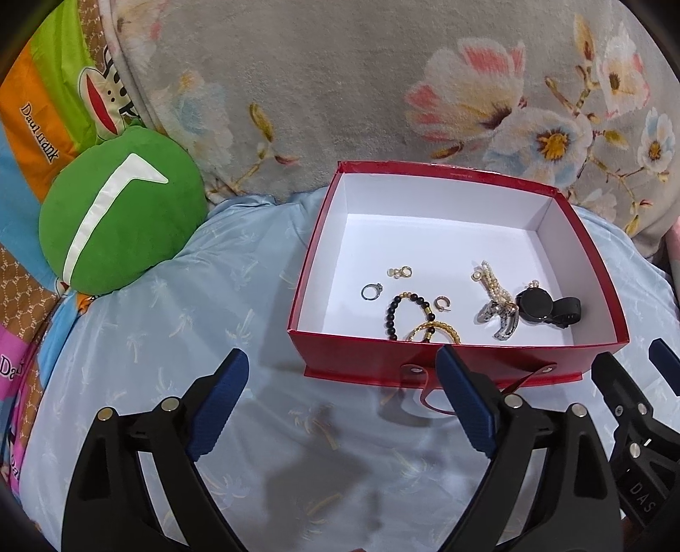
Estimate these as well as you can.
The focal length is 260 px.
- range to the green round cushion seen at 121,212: 32 cm.
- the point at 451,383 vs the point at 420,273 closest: The point at 451,383.
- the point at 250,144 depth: 38 cm.
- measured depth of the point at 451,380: 9 cm.
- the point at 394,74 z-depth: 26 cm.
